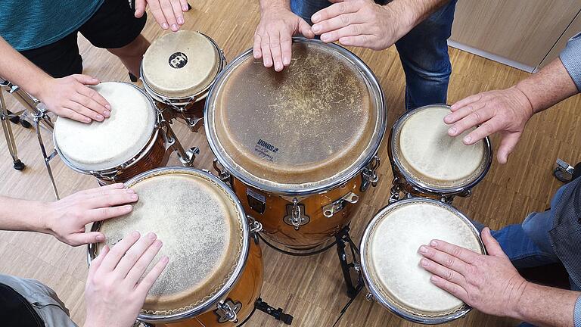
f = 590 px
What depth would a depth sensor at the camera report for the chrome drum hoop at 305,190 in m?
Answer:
about 1.027 m
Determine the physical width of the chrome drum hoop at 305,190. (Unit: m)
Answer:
about 0.327 m
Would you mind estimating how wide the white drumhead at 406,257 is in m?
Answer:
about 0.203 m
